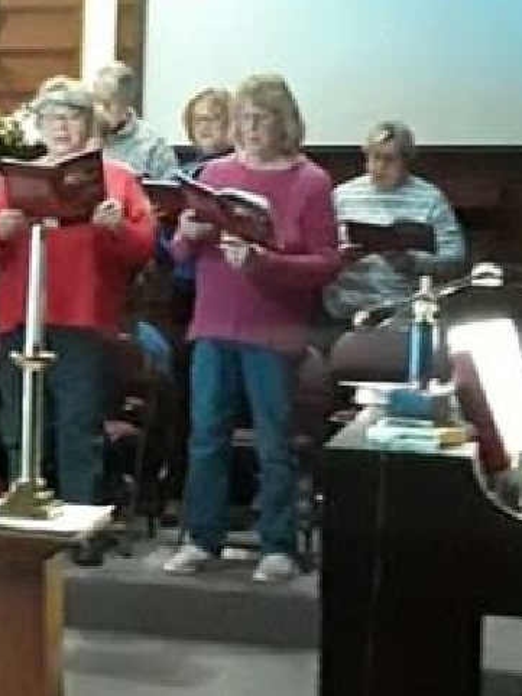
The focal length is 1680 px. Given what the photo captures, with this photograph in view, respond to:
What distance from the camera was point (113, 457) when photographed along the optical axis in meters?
4.68

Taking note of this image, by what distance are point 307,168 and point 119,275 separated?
53cm

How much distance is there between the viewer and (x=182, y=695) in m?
3.56

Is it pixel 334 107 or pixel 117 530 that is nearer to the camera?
pixel 117 530

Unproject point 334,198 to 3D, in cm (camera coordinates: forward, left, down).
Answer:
(439, -19, -39)

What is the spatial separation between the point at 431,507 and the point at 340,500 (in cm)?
13

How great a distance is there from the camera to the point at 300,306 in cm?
395

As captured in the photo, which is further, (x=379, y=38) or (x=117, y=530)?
(x=379, y=38)

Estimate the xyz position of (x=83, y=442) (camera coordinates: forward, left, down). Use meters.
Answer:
(4.06, 0.43, 0.23)

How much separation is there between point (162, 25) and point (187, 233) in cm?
224

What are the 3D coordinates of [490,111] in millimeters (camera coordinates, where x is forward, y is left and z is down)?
(5629, -772, -794)

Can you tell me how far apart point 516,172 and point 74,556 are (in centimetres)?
225

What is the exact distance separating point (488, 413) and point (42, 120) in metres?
1.51

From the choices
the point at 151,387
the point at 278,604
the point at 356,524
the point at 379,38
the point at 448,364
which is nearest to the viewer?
the point at 356,524

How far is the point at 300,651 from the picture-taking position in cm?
388

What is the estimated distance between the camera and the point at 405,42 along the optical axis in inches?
225

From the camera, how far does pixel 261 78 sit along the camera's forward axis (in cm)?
396

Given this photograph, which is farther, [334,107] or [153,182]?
[334,107]

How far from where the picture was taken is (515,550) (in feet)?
7.59

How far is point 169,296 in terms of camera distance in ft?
16.3

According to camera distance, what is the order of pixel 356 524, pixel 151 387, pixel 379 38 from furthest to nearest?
pixel 379 38
pixel 151 387
pixel 356 524

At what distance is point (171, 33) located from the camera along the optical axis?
597 centimetres

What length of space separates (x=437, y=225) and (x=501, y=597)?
8.13ft
